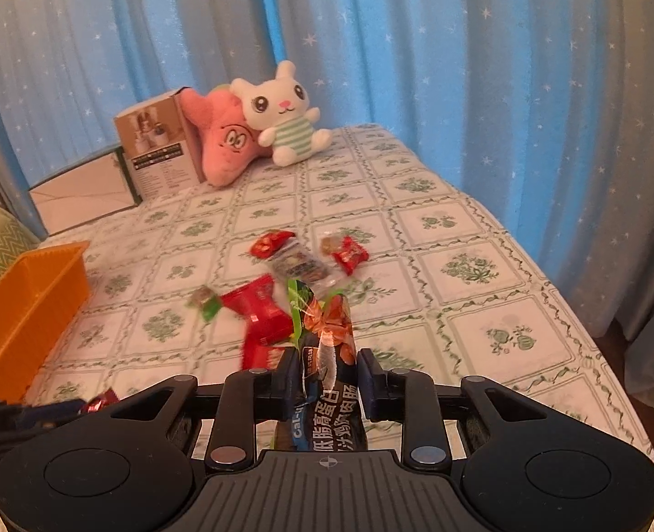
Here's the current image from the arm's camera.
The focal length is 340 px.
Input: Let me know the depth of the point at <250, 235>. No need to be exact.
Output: 410 millimeters.
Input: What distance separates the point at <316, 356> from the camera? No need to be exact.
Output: 127 millimeters.
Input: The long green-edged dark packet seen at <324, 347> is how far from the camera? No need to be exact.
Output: 129 millimeters.
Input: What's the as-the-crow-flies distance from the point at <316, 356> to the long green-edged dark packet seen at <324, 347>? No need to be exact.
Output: 5 millimeters.
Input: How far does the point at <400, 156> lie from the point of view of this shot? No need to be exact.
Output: 519 millimeters.
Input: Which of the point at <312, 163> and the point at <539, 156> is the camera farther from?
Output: The point at <539, 156>.
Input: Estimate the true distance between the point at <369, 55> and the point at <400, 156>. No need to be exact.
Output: 335 millimeters.
